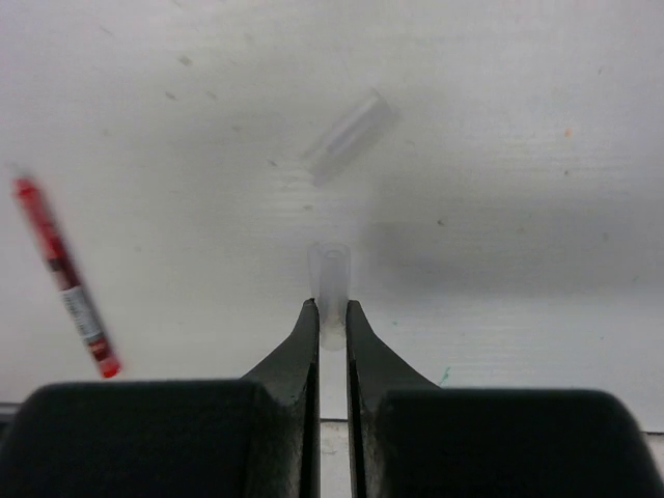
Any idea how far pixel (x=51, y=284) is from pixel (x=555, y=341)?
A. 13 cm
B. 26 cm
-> B.
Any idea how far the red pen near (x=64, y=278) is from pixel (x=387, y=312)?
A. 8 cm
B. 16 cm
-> B.
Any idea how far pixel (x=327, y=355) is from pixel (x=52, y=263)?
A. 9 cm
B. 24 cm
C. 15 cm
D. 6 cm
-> C.
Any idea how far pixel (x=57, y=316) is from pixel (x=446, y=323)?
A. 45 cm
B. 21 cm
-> B.
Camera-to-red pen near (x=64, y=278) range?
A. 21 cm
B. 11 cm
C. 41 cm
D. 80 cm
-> A.
